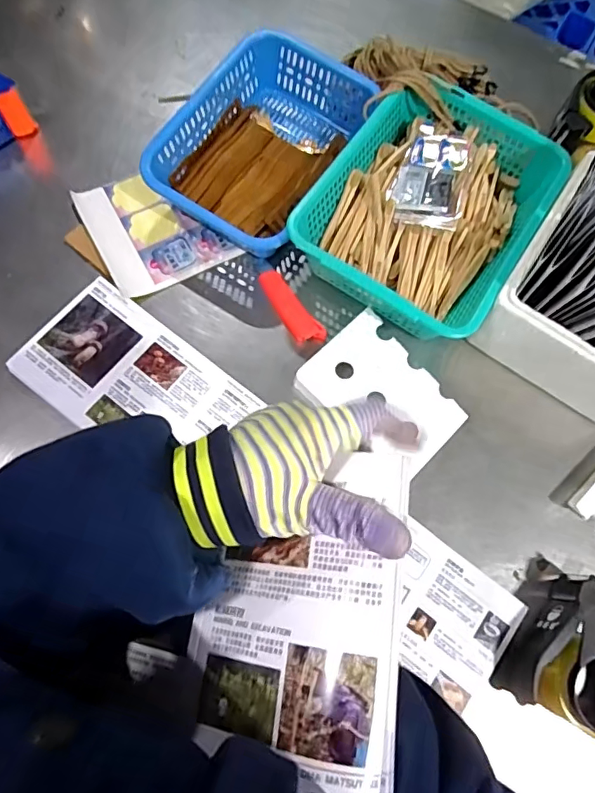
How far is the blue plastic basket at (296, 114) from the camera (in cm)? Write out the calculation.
Edges: (312, 48), (199, 222)
Real span ≈ 30.2 cm
Apparent span = √((312 − 199)² + (222 − 48)²) = 207 px
Focal length ≈ 510 px
Depth = focal length × real span ÷ apparent span = 510 × 30.2 ÷ 207 = 74.4 cm
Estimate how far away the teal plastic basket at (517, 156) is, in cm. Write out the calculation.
Edges: (487, 104), (365, 306)
Real span ≈ 32.6 cm
Apparent span = √((487 − 365)² + (306 − 104)²) = 236 px
Depth = focal length × real span ÷ apparent span = 510 × 32.6 ÷ 236 = 70.4 cm
